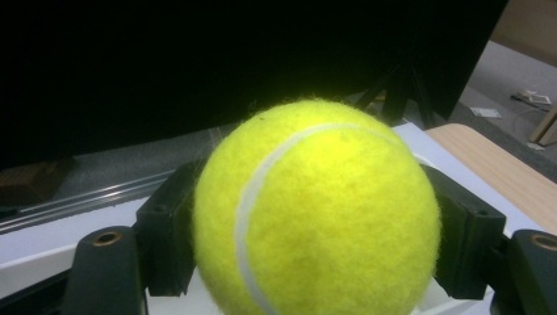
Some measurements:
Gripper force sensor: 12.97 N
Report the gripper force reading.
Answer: 12.97 N
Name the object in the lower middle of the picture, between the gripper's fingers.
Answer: It is a tennis ball.
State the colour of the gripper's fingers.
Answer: Black
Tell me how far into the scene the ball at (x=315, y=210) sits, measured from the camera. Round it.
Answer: 0.06m
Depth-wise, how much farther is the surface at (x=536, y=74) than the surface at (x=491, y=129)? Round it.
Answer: 0.41m
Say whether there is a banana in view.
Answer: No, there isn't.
